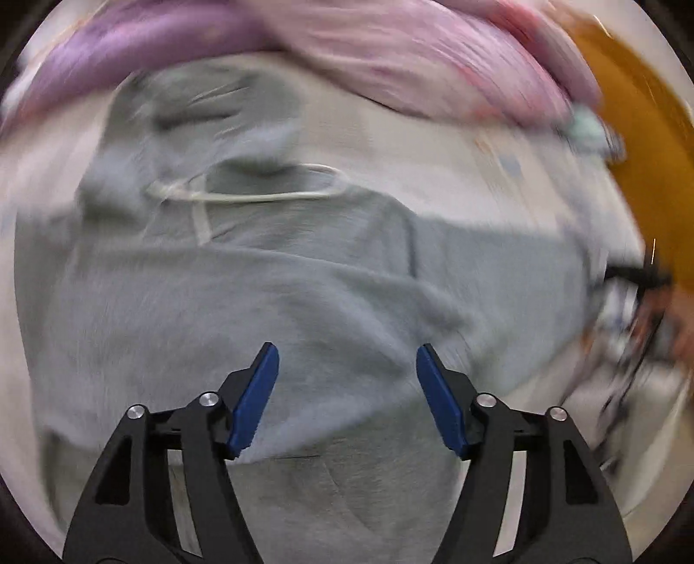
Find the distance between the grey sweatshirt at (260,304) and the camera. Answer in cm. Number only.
18.8
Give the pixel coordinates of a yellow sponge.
not visible
